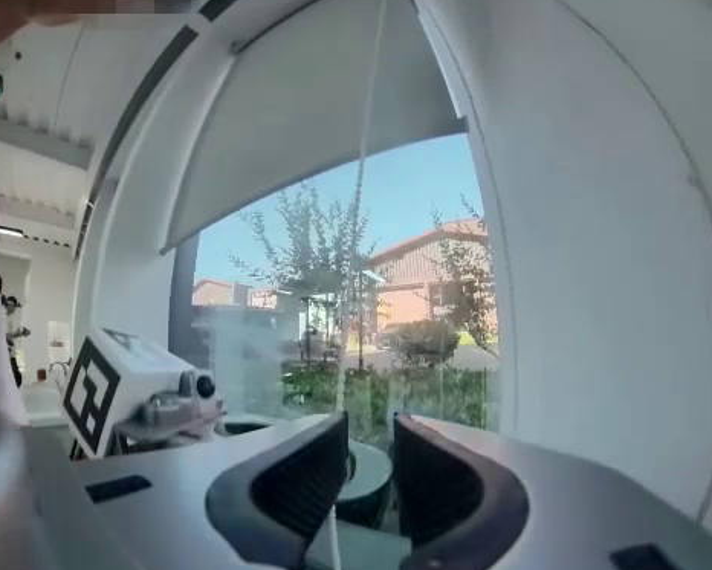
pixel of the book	No book in this image.
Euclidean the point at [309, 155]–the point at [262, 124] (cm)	19.9
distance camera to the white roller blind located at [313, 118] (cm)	36.1
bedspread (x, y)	Not in frame.
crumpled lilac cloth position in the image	No crumpled lilac cloth visible.
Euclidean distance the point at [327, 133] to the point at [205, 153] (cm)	42.6
